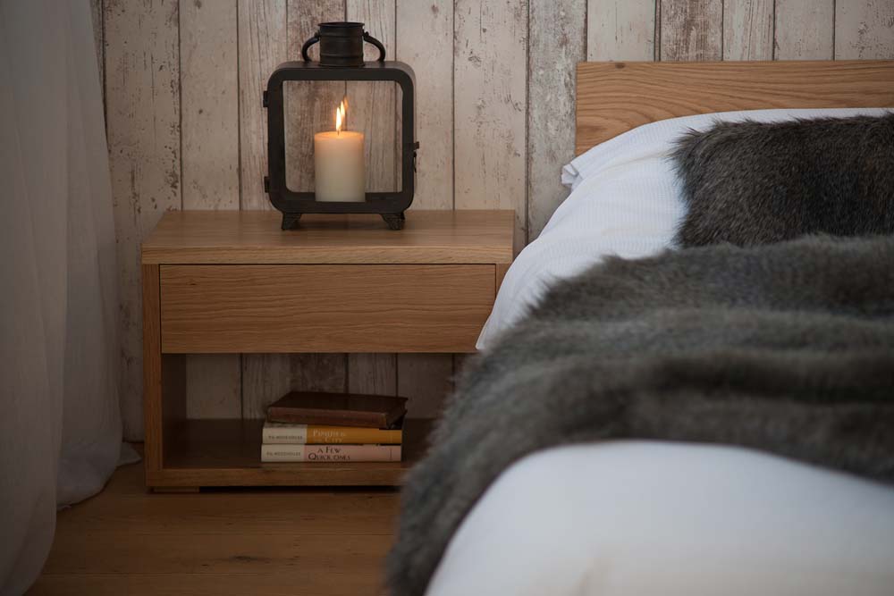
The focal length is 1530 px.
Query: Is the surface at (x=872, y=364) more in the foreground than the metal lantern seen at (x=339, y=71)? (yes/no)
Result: yes
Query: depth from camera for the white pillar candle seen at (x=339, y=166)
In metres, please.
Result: 2.31 meters
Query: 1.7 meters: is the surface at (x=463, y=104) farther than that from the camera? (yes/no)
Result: yes
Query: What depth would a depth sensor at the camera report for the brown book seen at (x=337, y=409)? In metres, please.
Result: 2.33 meters
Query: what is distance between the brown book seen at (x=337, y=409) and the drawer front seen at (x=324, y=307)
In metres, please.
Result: 0.20 meters
